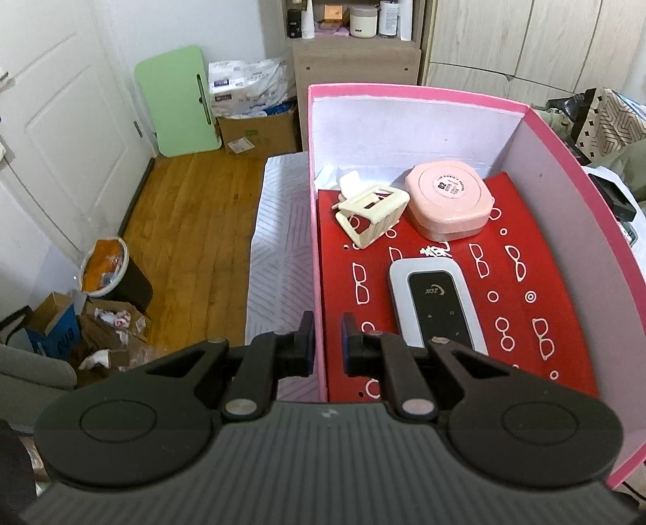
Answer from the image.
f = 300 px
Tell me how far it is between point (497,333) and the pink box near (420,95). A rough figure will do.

0.19 m

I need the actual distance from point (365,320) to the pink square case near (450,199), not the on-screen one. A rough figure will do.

0.12 m

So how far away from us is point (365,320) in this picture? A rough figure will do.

0.20 m

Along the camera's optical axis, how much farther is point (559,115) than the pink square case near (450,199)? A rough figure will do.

0.63 m

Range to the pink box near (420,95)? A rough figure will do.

0.21 m

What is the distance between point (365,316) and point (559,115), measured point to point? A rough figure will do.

1.27 m

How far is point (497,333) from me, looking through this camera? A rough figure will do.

0.19 m

